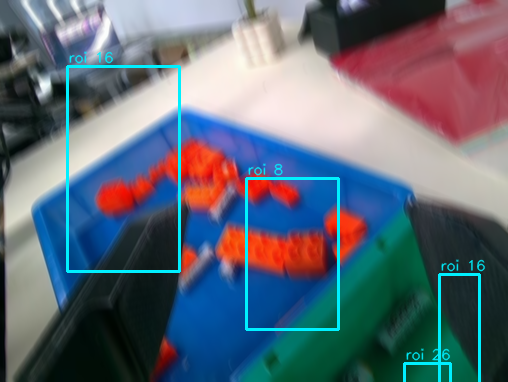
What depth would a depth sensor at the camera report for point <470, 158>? 0.293 m
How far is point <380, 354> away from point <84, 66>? 1.482 m
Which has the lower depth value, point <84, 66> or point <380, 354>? point <380, 354>
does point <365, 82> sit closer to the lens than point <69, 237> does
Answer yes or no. no
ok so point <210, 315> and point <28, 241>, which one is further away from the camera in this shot point <28, 241>
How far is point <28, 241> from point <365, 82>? 0.524 m
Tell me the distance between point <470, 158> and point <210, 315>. 0.277 m
